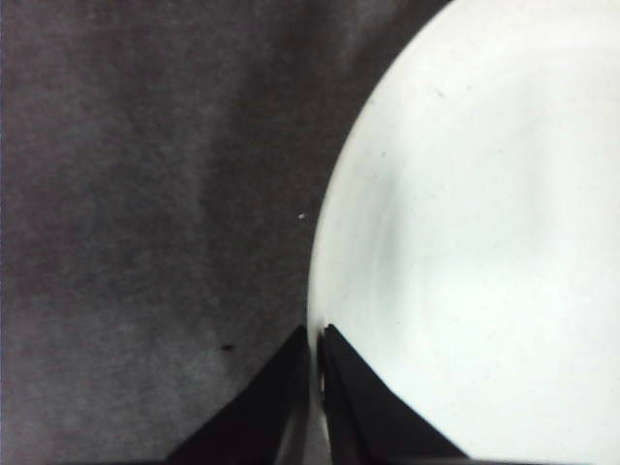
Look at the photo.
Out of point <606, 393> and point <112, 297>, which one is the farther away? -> point <606, 393>
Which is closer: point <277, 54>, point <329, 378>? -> point <329, 378>
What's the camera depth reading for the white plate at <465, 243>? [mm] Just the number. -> 143
